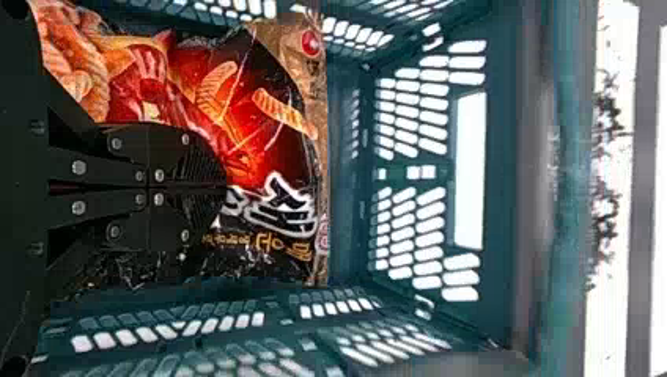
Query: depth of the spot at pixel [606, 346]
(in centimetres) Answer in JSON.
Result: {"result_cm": 190.4}
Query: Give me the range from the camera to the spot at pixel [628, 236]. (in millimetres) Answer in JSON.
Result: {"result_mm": 2003}
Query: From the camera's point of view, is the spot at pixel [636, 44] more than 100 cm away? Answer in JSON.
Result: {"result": true}
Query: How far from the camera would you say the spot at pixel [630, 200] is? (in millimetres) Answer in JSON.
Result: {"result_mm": 2005}
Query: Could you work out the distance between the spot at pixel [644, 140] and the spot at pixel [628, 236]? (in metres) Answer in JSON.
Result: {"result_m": 0.605}
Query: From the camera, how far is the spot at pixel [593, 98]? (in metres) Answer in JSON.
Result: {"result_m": 1.822}
